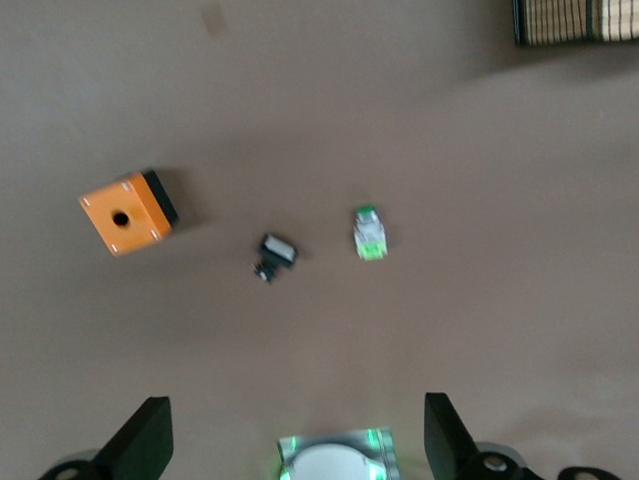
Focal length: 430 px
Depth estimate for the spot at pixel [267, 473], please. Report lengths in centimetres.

Roughly 76.9 centimetres.

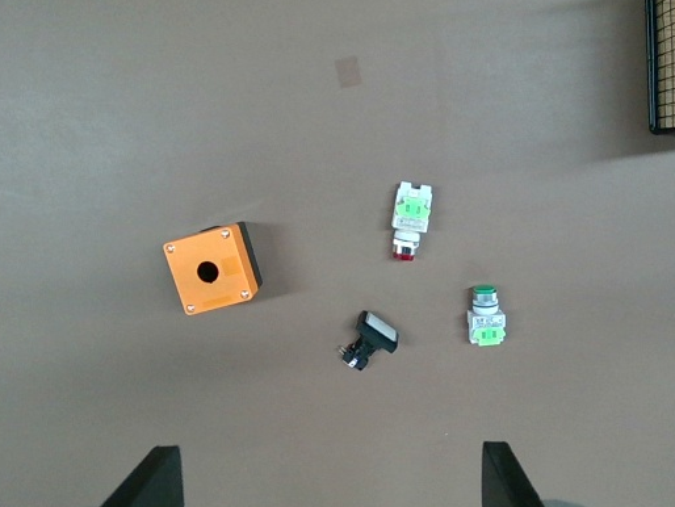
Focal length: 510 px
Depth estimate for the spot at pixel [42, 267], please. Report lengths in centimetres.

Roughly 58.8 centimetres.

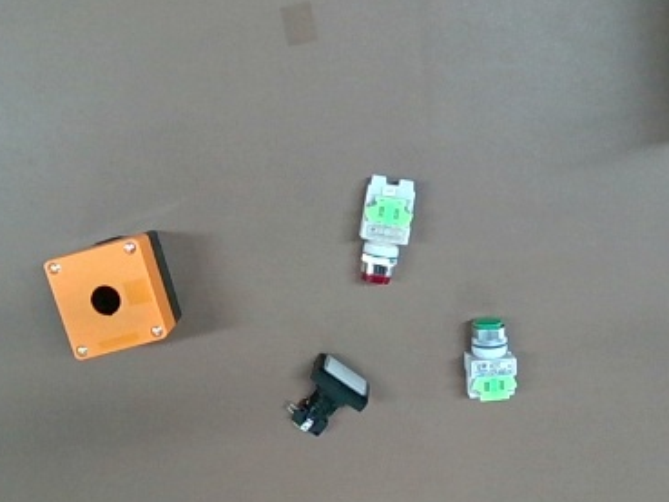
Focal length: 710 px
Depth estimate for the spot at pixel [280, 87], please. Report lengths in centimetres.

Roughly 55.0 centimetres.

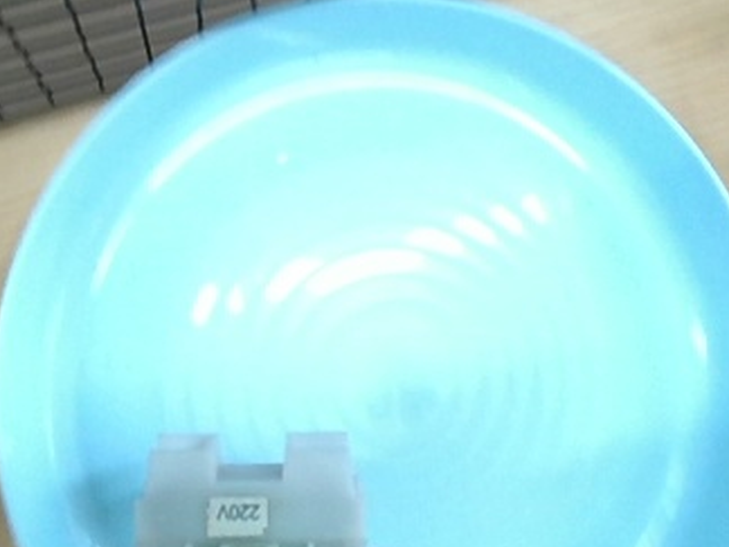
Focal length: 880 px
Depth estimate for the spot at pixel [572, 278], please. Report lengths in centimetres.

Roughly 22.8 centimetres.

